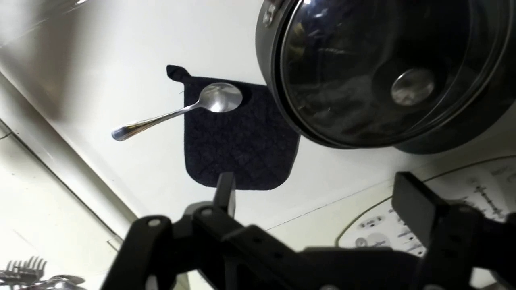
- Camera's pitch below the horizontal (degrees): 59°
